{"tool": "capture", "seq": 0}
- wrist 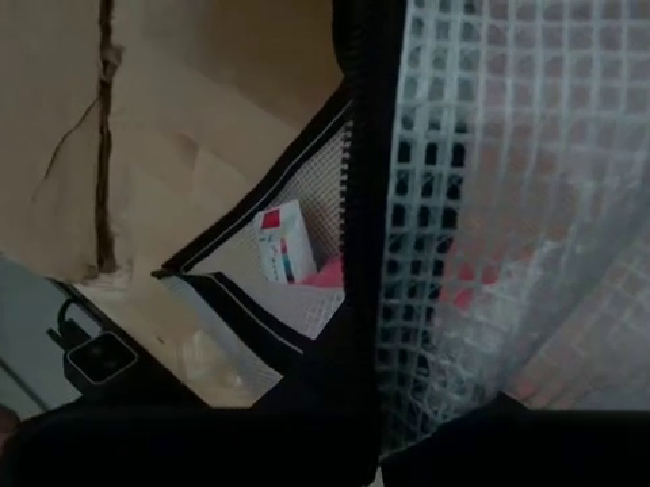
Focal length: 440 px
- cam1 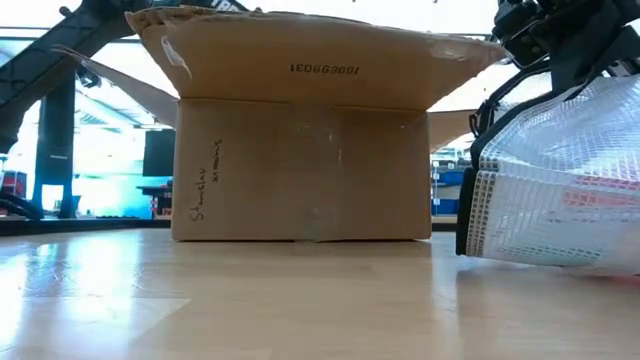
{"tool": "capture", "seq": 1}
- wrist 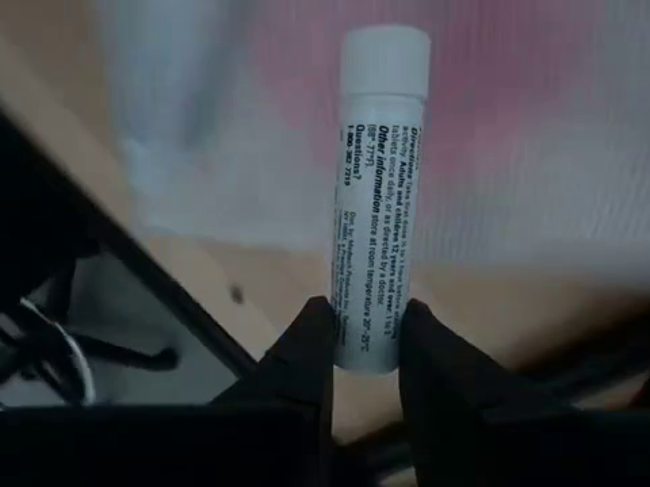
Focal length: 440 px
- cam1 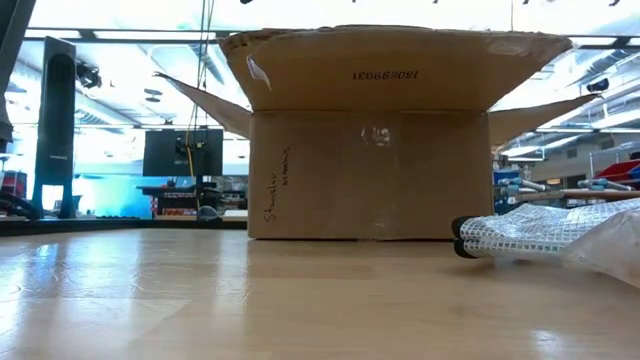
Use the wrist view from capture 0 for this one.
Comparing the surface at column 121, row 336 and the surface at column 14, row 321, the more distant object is the surface at column 14, row 321.
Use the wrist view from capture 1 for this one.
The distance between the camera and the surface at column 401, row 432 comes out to 27.9 cm.
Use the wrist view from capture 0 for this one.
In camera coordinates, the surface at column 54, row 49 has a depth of 32.3 cm.
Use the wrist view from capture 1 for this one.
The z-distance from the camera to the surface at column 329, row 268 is 24.0 cm.
